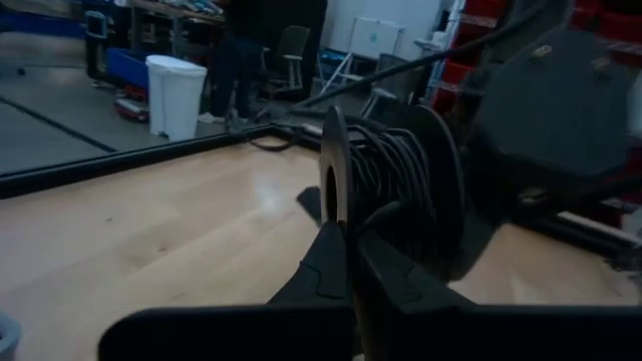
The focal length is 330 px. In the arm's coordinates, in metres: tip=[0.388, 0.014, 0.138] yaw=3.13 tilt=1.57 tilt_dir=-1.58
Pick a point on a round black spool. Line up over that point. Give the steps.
Round black spool: at (386, 191)
Where the gripper would land: (353, 240)
Offset right in the picture ≈ 0.008 m
Offset up in the picture ≈ 0.010 m
Picture right, in the arm's axes = (cos(yaw), sin(yaw)) = (cos(3.13), sin(3.13)) = (-1.000, 0.012)
Picture up, in the arm's axes = (-sin(yaw), cos(yaw)) = (-0.012, -1.000)
Move = offset right × picture right + offset up × picture up = 0.008 × (-1.000, 0.012) + 0.010 × (-0.012, -1.000) = (-0.008, -0.010) m
Goal = tip + move = (0.388, 0.014) + (-0.008, -0.010) = (0.380, 0.004) m
Distance to move = √((-0.008)² + (-0.010)²) = 0.013 m
Lined up to begin with (within 0.02 m)? 0.013 < 0.02, so yes
